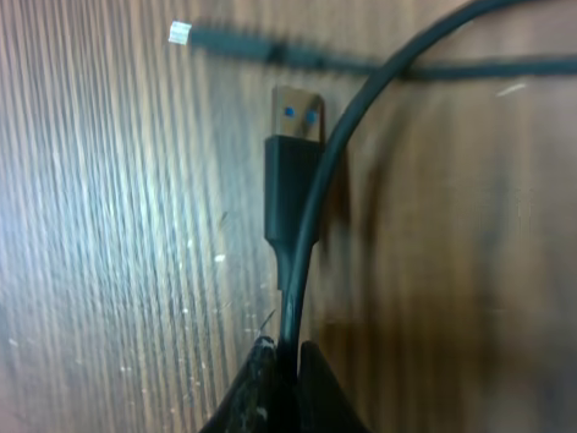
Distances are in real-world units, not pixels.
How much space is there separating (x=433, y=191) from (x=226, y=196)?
0.056 metres

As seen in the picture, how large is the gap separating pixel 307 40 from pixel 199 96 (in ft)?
0.112

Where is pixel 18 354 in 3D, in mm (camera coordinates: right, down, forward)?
(-92, 47, 136)

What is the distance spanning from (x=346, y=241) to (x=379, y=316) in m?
0.022

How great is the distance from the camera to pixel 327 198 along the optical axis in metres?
0.107

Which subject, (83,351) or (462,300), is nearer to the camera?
(462,300)

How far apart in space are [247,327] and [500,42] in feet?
0.329

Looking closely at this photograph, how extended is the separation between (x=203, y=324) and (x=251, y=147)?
54mm

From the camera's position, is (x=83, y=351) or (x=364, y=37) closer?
(x=364, y=37)

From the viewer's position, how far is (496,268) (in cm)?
9.9

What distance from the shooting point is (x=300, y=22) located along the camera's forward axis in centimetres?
10.6

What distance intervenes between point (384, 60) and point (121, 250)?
9.4cm

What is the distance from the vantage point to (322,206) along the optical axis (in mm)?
100

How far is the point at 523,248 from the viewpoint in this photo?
97mm

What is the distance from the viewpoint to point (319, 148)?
103 millimetres

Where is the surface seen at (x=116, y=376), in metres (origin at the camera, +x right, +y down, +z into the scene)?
(-0.055, 0.051, 0.127)

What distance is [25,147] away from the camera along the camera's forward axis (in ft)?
0.425

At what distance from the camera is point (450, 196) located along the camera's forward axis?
100 mm

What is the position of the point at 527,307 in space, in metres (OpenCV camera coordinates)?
(0.060, 0.023, 0.098)

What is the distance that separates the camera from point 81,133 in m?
0.124

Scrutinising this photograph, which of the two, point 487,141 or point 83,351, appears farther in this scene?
point 83,351
